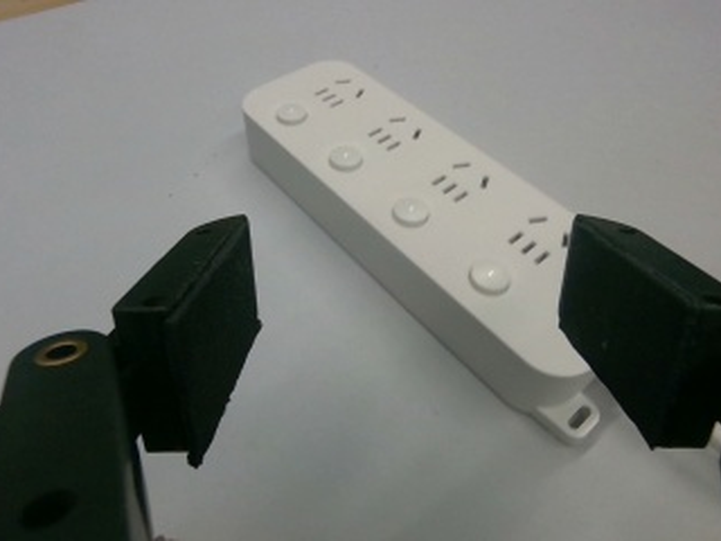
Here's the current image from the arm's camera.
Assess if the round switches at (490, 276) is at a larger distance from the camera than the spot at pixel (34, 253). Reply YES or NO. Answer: NO
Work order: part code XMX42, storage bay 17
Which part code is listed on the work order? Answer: XMX42
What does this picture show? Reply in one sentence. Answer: A white power strip with four outlets and four round buttons lies on a pale surface, with two black gripper fingers in the foreground.
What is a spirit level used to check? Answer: It is used to check whether a surface is perfectly horizontal or vertical.
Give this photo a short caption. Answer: White power strip near black gripper
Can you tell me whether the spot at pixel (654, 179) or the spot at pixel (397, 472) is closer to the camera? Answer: spot at pixel (397, 472)
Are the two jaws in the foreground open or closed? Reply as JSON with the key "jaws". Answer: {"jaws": "open"}
